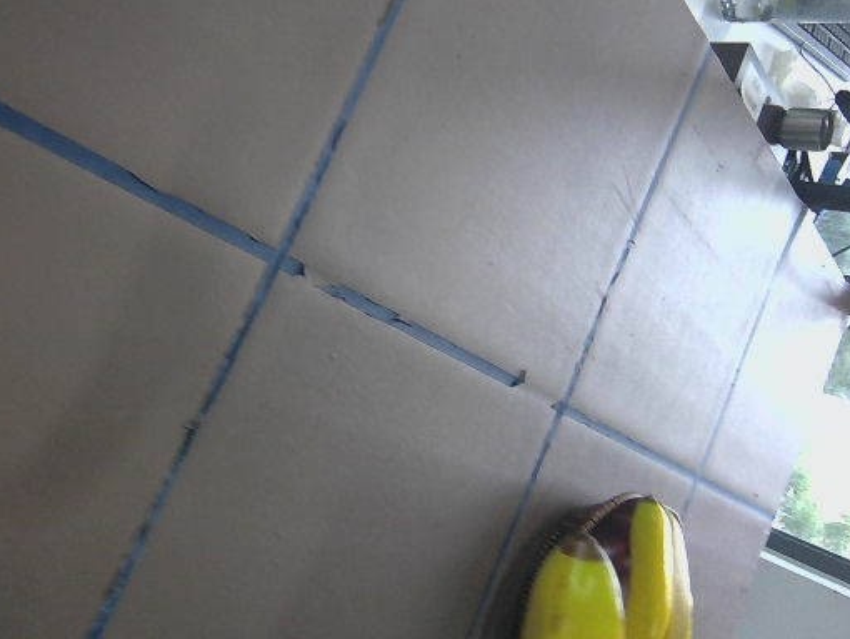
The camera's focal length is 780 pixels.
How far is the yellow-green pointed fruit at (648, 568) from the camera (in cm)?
74.4
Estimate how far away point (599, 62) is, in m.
0.647
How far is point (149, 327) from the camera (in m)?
0.415
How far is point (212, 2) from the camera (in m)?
0.405
